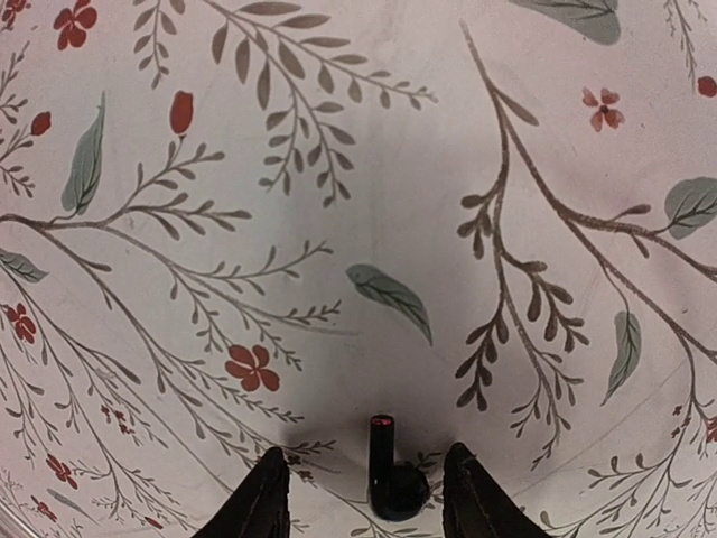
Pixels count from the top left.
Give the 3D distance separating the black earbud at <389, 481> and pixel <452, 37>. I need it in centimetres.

My estimate is 10.7 cm.

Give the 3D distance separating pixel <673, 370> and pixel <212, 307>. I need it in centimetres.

My estimate is 12.9 cm.

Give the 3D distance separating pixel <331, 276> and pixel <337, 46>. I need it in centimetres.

My estimate is 4.8 cm.

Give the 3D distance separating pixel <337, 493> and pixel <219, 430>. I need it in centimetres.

My estimate is 3.9 cm.

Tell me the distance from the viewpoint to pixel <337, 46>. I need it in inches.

Maybe 2.7 in.

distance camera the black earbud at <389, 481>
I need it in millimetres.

Depth: 91 mm.

